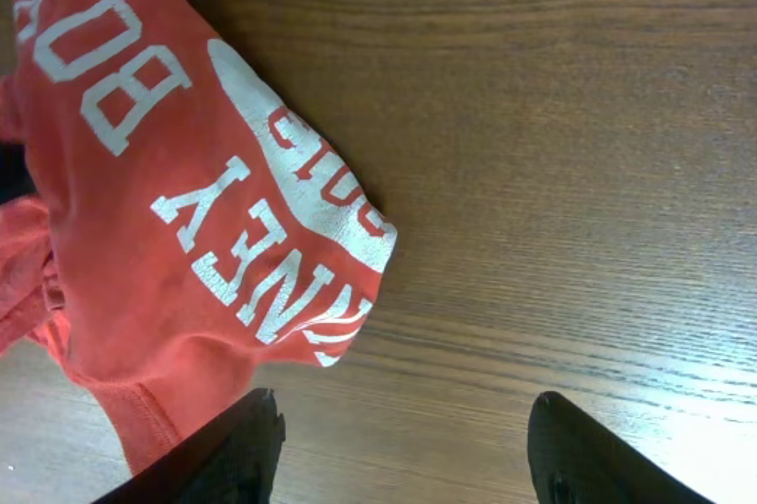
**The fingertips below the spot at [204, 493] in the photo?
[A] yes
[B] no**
[B] no

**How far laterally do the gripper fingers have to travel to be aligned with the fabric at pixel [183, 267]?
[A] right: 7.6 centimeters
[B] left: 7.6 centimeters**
[B] left: 7.6 centimeters

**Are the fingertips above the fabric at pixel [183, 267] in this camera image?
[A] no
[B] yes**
[A] no

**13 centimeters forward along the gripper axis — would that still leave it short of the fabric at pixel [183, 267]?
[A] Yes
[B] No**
[B] No

